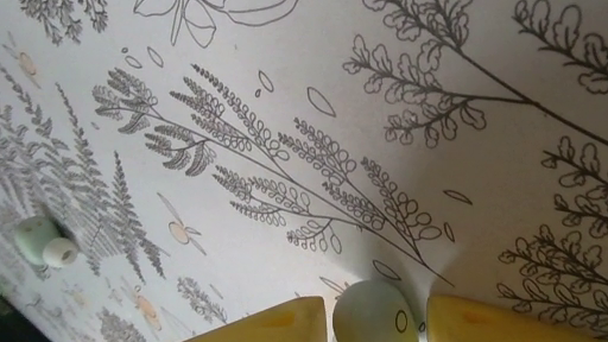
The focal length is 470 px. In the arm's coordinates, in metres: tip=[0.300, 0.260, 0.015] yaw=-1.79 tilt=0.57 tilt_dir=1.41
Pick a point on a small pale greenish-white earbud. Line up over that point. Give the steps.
Small pale greenish-white earbud: pixel (374, 333)
Going straight down, the gripper lands at: (379, 316)
Error right in the picture ≈ 0.002 m
Error up in the picture ≈ 0.000 m
Picture right, in the arm's axes = (cos(yaw), sin(yaw)) = (cos(-1.79), sin(-1.79)) = (-0.217, -0.976)
Picture up, in the arm's axes = (-sin(yaw), cos(yaw)) = (0.976, -0.217)
Move = error right * picture right + error up * picture up = 0.002 * (-0.217, -0.976) + 0.000 * (0.976, -0.217) = (0.000, -0.002) m
Goal = tip + move = (0.300, 0.260) + (0.000, -0.002) = (0.300, 0.258) m
Distance to move = sqrt(0.000^2 + (-0.002)^2) = 0.002 m
Already lined up (within 0.02 m)? 0.002 < 0.02, so yes
